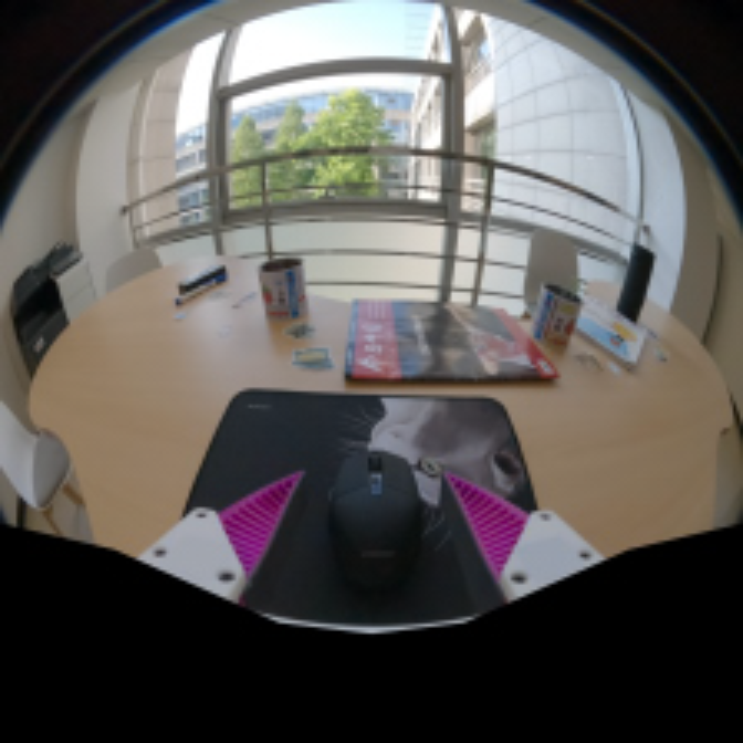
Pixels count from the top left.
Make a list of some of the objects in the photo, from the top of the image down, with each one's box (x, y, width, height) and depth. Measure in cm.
white chair: [524, 229, 53, 86]; 111.8 cm
printed cup: [259, 259, 49, 59]; 40.4 cm
black eraser: [179, 265, 47, 30]; 57.6 cm
printed cup: [534, 285, 46, 60]; 36.5 cm
red magazine: [345, 299, 212, 82]; 38.7 cm
small card: [285, 322, 30, 16]; 41.6 cm
small card: [292, 348, 43, 20]; 36.4 cm
black mouse pad: [186, 391, 351, 236]; 25.5 cm
black computer mouse: [328, 451, 97, 139]; 15.9 cm

